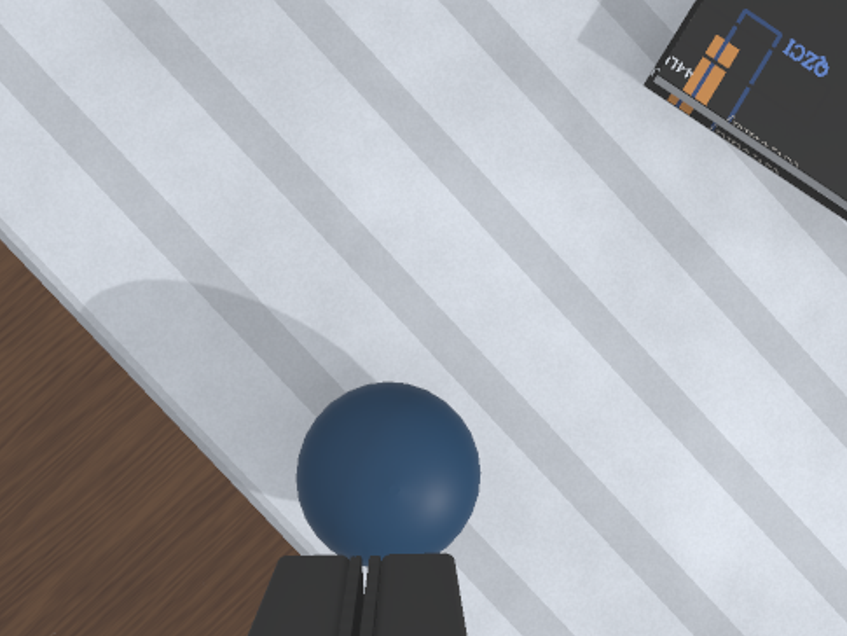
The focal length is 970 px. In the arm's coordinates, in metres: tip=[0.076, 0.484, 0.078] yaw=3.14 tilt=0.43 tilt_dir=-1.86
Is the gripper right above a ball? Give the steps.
Ball: at (388, 472)
Where the gripper would land: (352, 479)
Gap right in the picture ~ 0.007 m
Gap up in the picture ~ 0.001 m
Picture right, in the arm's axes = (cos(yaw), sin(yaw)) = (cos(3.14), sin(3.14)) = (-1.000, 0.002)
Picture up, in the arm's axes = (-sin(yaw), cos(yaw)) = (-0.002, -1.000)
Move = gap right * picture right + gap up * picture up = 0.007 * (-1.000, 0.002) + 0.001 * (-0.002, -1.000) = (-0.007, -0.001) m
New position = tip + move = (0.076, 0.484) + (-0.007, -0.001) = (0.069, 0.483) m
Length of the move = sqrt((-0.007)**2 + (-0.001)**2) = 0.007 m
Lined up (within 0.02 m)? 0.007 < 0.02, so yes
